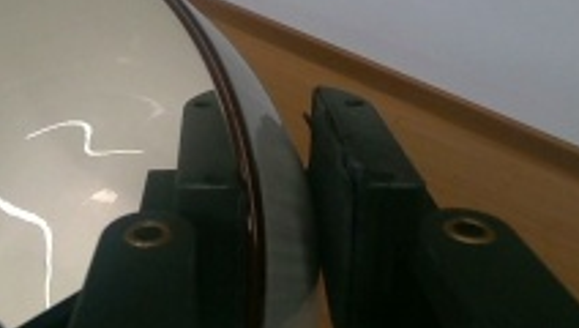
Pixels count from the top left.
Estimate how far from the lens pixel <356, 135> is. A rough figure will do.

4 inches

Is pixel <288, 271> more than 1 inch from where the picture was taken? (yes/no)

Yes

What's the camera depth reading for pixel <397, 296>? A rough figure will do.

3 inches

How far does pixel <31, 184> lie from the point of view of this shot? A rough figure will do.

7 inches

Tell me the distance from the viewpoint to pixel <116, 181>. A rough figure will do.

7 inches

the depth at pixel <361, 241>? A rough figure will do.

3 inches

